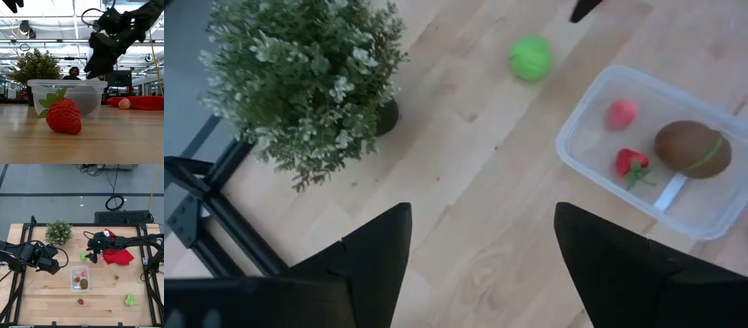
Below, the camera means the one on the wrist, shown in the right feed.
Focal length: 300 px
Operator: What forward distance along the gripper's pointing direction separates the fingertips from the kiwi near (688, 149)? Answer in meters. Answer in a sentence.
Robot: The forward distance from the fingertips along the tool axis to the kiwi near (688, 149) is 0.181 m.
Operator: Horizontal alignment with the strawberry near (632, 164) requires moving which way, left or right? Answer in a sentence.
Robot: In the photo, the strawberry near (632, 164) is found to the right of the gripper.
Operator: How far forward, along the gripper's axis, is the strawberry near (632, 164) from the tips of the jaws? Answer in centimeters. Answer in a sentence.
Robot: Along the gripper's pointing direction, the strawberry near (632, 164) lies ahead of the fingertips by 19.7 cm.
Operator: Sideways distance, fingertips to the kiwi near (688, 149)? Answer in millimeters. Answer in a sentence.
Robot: With respect to the gripper tips, the lateral displacement of the kiwi near (688, 149) is 216 mm right.
